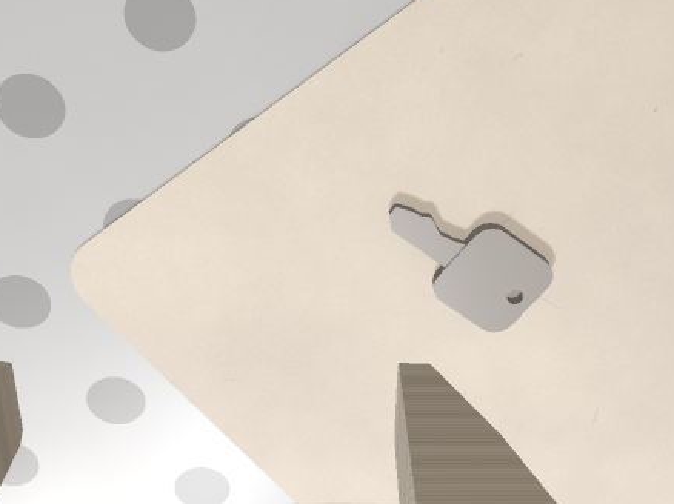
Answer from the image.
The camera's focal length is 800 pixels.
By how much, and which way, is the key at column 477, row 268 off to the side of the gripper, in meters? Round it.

Around 0.05 m to the right.

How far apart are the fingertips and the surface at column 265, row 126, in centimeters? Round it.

9 cm in a straight line.

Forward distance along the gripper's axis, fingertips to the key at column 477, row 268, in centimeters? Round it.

Around 9 cm forward.

